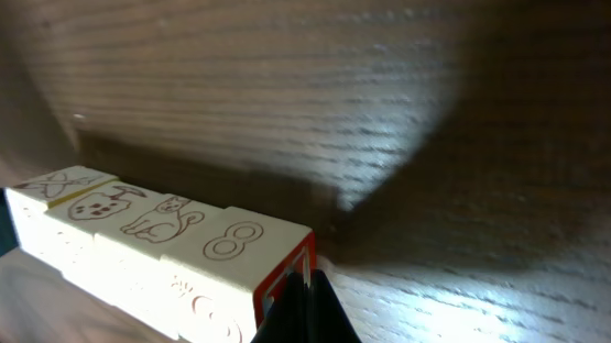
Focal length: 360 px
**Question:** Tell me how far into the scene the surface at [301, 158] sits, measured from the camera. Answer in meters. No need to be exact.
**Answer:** 0.09 meters

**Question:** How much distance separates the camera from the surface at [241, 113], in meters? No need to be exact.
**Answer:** 0.10 meters

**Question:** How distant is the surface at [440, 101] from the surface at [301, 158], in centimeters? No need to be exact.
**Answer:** 4 centimeters

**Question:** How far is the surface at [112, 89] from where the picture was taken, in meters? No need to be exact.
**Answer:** 0.12 meters

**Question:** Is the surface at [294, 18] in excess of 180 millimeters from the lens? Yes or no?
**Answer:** No

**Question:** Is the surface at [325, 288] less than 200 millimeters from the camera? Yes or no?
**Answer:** Yes

